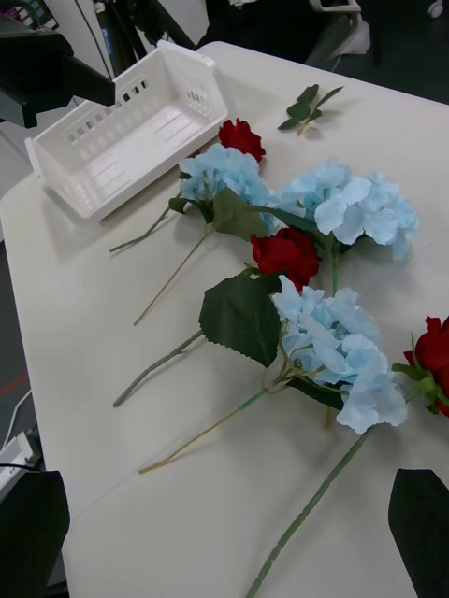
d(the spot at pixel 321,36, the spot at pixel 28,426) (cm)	188.4
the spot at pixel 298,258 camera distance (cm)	40.5
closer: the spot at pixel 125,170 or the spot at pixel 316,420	spot at pixel 316,420
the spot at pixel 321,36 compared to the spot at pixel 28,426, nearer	spot at pixel 321,36
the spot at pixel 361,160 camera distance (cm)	51.8
